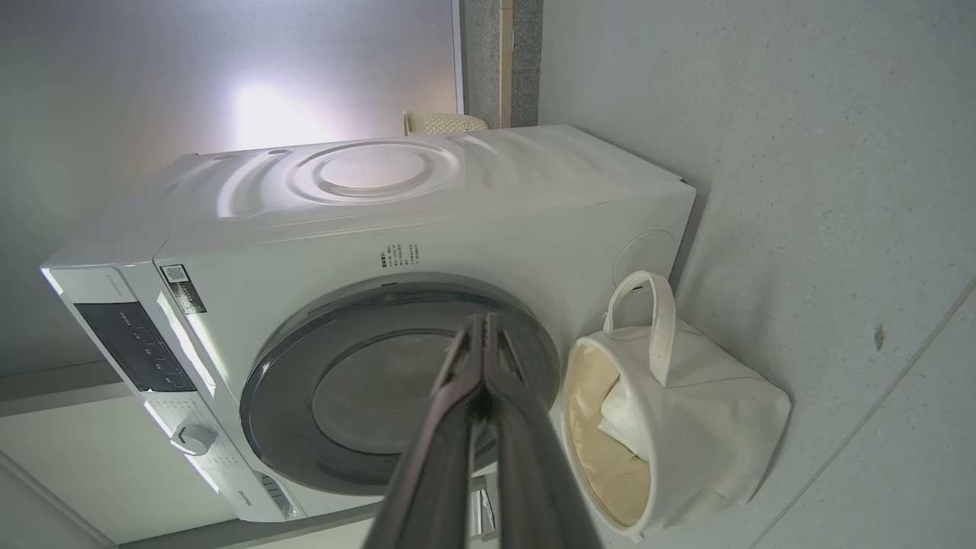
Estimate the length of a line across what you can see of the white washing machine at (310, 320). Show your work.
Physical size ≈ 91.4 cm
Opposite edges: (162, 428), (575, 129)
Apparent size = sqrt((575 - 162)^2 + (428 - 129)^2) = 510 px
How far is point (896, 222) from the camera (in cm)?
35.0
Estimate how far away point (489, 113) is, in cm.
116.7
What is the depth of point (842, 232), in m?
0.398
